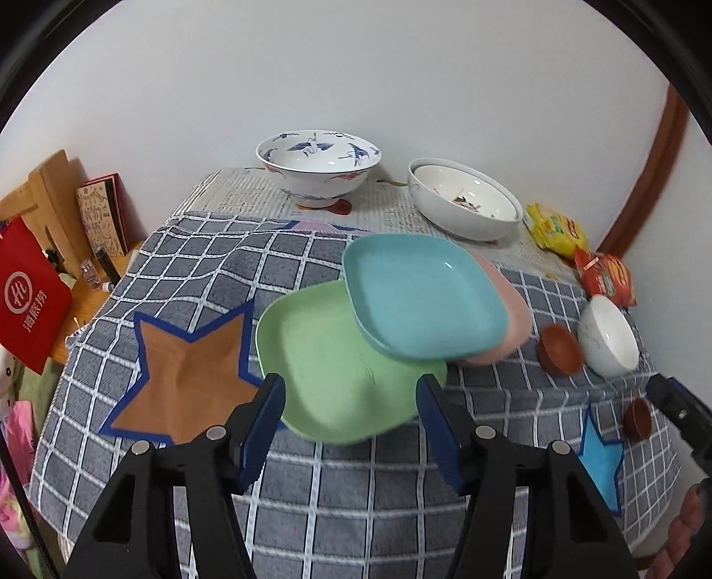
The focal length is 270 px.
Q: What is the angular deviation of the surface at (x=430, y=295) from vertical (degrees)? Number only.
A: 80
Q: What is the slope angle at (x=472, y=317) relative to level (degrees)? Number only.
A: 30
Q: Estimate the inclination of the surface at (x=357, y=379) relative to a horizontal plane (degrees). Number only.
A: 4
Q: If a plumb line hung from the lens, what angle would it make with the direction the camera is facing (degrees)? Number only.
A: 43
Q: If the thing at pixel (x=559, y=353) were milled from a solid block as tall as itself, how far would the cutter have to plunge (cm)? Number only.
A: 2
